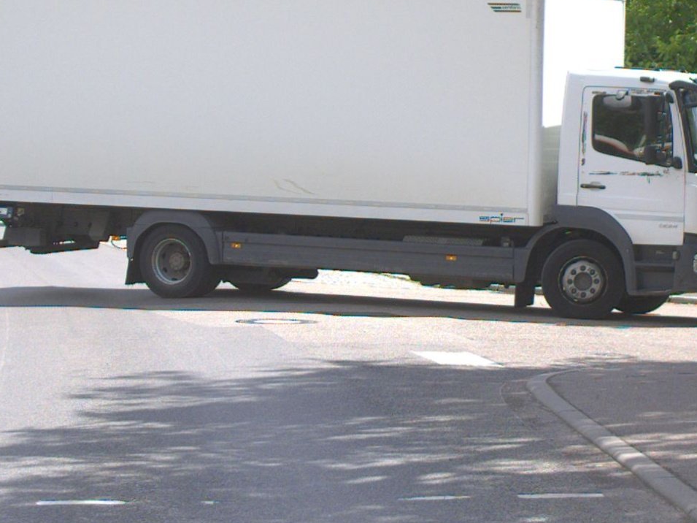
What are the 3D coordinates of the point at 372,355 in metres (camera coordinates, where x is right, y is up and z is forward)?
(0.19, -0.72, 19.46)

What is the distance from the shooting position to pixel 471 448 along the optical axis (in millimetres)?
12904

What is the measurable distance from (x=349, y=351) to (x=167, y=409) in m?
4.83

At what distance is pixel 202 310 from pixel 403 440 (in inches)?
500

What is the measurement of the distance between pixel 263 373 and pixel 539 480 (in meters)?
6.31

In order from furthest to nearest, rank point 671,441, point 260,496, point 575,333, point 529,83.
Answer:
point 529,83, point 575,333, point 671,441, point 260,496

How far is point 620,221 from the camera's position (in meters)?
25.5

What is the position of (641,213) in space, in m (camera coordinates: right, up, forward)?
(2.99, 0.49, 25.58)

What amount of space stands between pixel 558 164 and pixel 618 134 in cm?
137

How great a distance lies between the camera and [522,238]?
26.9 m

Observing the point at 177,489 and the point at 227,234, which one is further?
the point at 227,234

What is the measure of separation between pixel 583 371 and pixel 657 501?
756 cm

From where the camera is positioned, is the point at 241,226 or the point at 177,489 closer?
the point at 177,489

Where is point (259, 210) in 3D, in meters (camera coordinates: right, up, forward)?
(-0.98, 0.55, 27.44)

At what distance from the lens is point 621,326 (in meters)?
25.0

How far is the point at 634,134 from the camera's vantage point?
27.3 m

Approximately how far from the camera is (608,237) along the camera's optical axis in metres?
25.8

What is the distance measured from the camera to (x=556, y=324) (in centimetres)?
2505

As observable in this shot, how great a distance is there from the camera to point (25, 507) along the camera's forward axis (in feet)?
35.7

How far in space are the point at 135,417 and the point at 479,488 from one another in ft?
12.3

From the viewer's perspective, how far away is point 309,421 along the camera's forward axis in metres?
14.5

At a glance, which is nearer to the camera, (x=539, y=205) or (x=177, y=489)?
(x=177, y=489)

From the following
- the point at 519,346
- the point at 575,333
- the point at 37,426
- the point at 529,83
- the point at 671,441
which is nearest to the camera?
the point at 671,441
